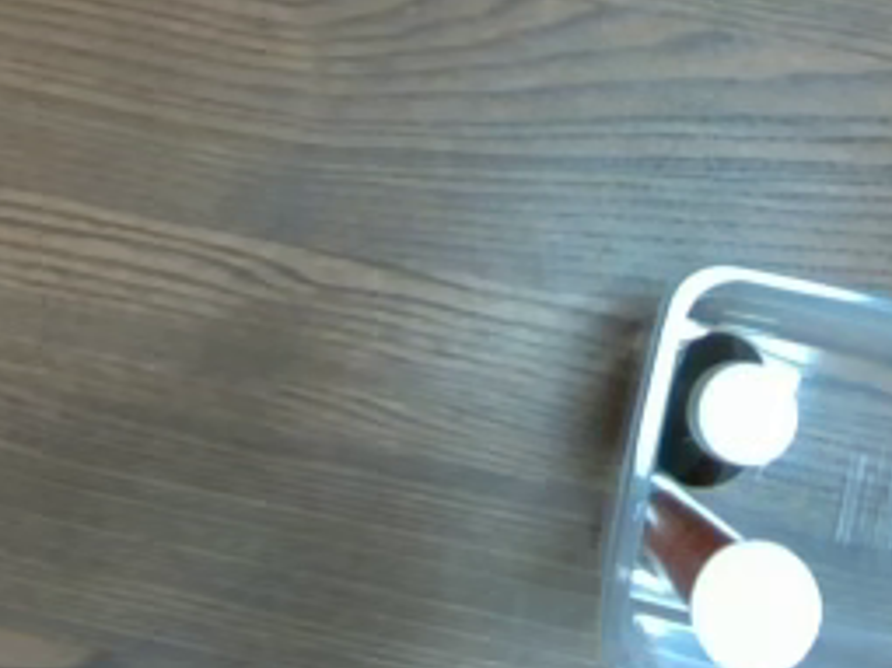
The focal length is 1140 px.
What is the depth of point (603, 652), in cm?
42.7
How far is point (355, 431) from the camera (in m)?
0.435
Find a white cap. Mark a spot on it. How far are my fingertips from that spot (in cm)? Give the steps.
Where the fingertips would meet: at (484, 576), depth: about 9.5 cm
White cap: at (757, 603), depth: about 29.7 cm
Ahead = object depth - fingertip depth = 29.7 - 9.5 = 20.2 cm
Right of the fingertips: about 6.9 cm
Down from the fingertips: about 7.9 cm
Straight-line distance = sqrt(ahead^2 + right^2 + down^2) = sqrt(20.2^2 + 6.9^2 + 7.9^2) = 22.8 cm
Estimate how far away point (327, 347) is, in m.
0.440
